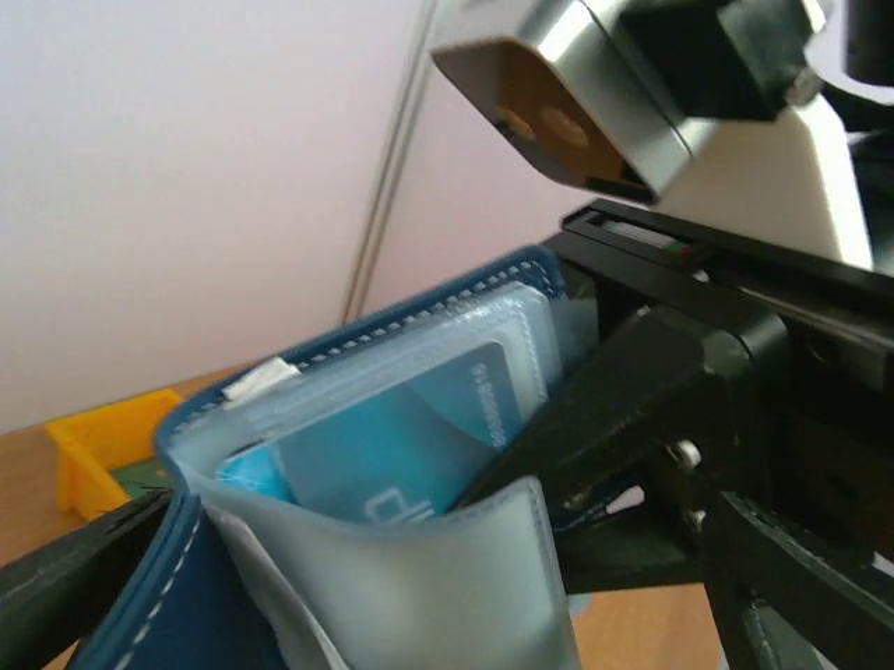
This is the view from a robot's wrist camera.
If this image were split down the middle into two tiles, which tile would hold the part of the card holder at [185, 613], left or right?
[A] left
[B] right
A
Gust hitting the card holder at [185, 613] on its centre-facing side: would it move left or right in the photo?
[A] left
[B] right
A
